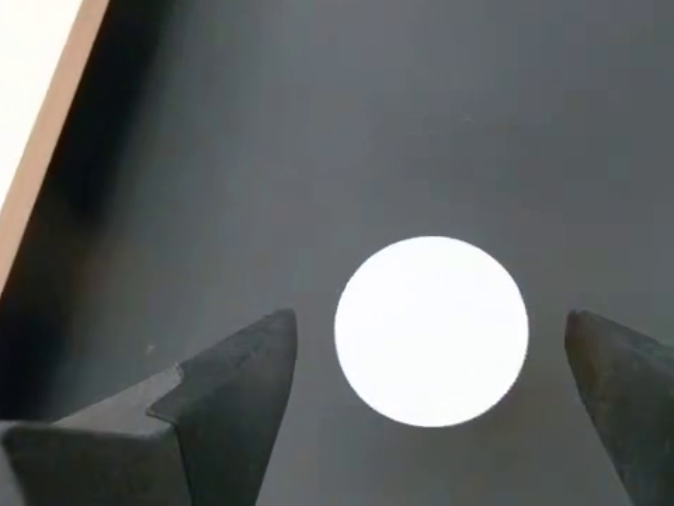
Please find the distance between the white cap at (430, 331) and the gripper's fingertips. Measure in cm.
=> roughly 0.2 centimetres
